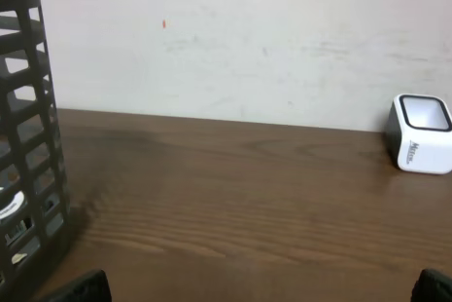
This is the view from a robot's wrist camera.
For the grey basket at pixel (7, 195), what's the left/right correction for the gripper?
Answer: Left: 6.8 in.
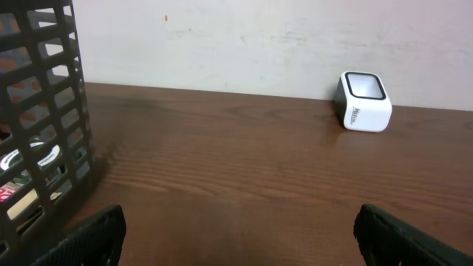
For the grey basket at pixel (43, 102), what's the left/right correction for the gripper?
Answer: Left: 6.5 in.
